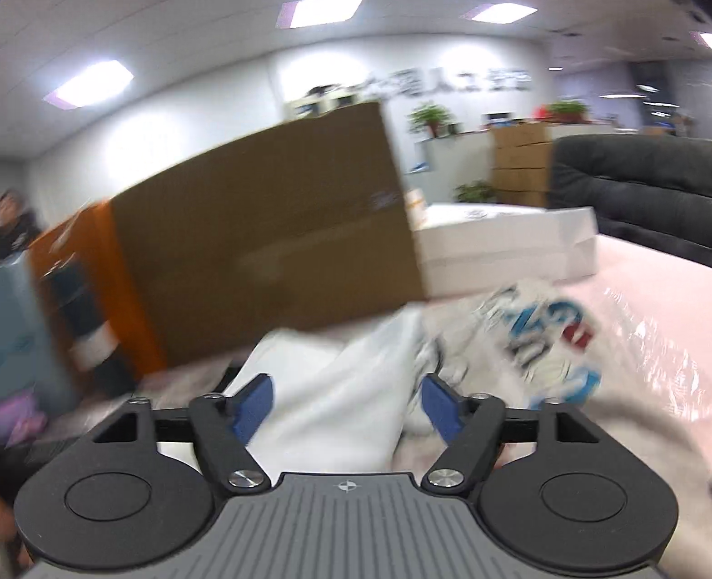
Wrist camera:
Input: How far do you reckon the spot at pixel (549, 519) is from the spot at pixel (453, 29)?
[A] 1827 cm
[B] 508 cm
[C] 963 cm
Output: [B] 508 cm
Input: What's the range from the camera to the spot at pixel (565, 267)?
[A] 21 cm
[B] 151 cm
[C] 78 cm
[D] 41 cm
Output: [D] 41 cm
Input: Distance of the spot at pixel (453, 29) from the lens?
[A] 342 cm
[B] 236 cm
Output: [A] 342 cm
